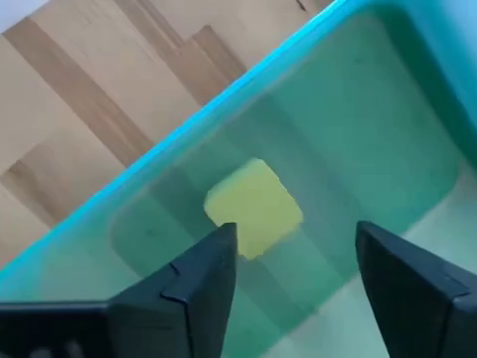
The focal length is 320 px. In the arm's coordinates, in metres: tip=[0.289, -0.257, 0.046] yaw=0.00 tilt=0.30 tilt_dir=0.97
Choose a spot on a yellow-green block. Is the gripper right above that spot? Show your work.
Yellow-green block: at (254, 208)
Going straight down, the gripper lands at: (286, 220)
Gap right in the picture: about -0.013 m
Gap up in the picture: about 0.005 m
Picture right, in the arm's axes = (cos(yaw), sin(yaw)) = (cos(0.00), sin(0.00)) = (1.000, 0.000)
Picture up, in the arm's axes = (-sin(yaw), cos(yaw)) = (0.000, 1.000)
Move = gap right * picture right + gap up * picture up = -0.013 * (1.000, 0.000) + 0.005 * (0.000, 1.000) = (-0.013, 0.005) m
New position = tip + move = (0.289, -0.257) + (-0.013, 0.005) = (0.276, -0.252) m
Distance to move = sqrt((-0.013)^2 + 0.005^2) = 0.014 m
Lined up (within 0.02 m)? 0.014 < 0.02, so yes
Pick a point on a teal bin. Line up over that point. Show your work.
Teal bin: at (412, 129)
Going straight down, the gripper lands at: (286, 220)
Gap right in the picture: about 0.076 m
Gap up in the picture: about 0.038 m
Picture right, in the arm's axes = (cos(yaw), sin(yaw)) = (cos(0.00), sin(0.00)) = (1.000, 0.000)
Picture up, in the arm's axes = (-sin(yaw), cos(yaw)) = (0.000, 1.000)
Move = gap right * picture right + gap up * picture up = 0.076 * (1.000, 0.000) + 0.038 * (0.000, 1.000) = (0.076, 0.038) m
New position = tip + move = (0.289, -0.257) + (0.076, 0.038) = (0.365, -0.219) m
Distance to move = sqrt(0.076^2 + 0.038^2) = 0.085 m
Lined up before the move (within 0.02 m)? 0.085 >= 0.02, so no
